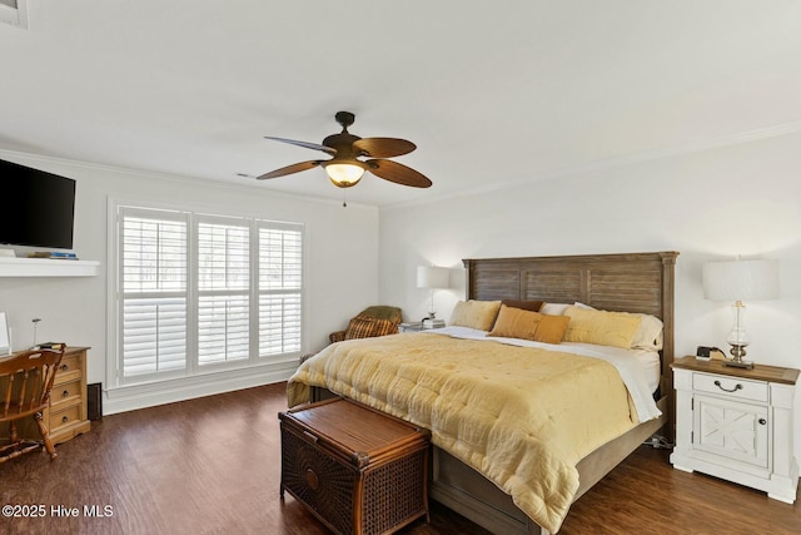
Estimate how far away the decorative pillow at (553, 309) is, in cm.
399.0
